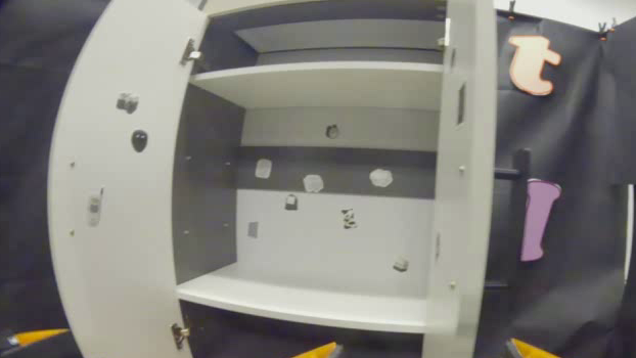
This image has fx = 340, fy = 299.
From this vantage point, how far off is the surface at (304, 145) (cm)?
Approx. 77.5 cm
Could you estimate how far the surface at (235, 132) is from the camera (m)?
Approx. 0.779 m
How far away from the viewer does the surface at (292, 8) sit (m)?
Approx. 0.551 m
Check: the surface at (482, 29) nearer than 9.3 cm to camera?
No
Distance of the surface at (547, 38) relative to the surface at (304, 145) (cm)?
Approx. 95.7 cm
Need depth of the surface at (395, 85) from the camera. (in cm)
Approx. 56.0 cm
